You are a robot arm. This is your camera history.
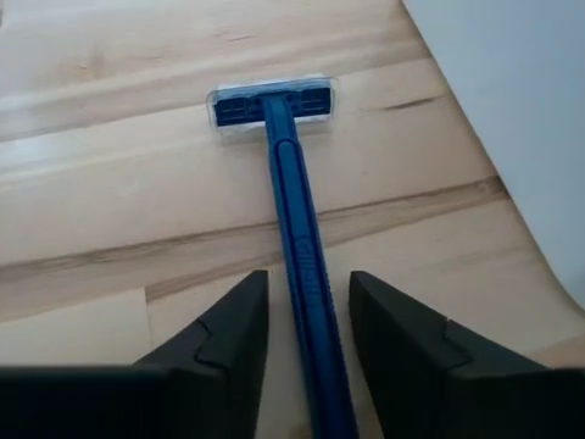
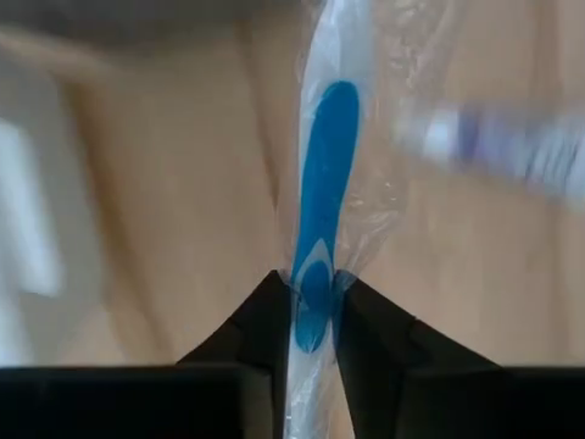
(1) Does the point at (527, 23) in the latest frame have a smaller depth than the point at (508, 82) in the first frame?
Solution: Nope.
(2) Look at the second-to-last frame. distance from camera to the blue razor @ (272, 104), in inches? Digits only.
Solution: 4.9
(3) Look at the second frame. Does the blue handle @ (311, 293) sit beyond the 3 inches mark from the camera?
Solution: Yep.
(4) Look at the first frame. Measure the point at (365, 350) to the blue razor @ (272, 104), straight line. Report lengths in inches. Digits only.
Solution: 3.1
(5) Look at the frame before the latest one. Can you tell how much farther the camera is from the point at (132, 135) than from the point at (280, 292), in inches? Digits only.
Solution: 1.0
